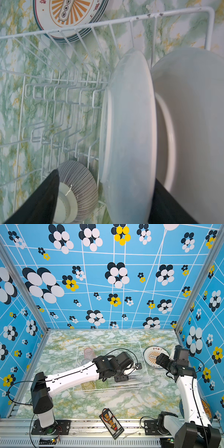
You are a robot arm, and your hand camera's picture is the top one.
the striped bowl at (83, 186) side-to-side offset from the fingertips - 2.9 centimeters to the left
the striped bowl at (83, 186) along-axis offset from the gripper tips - 8.2 centimeters
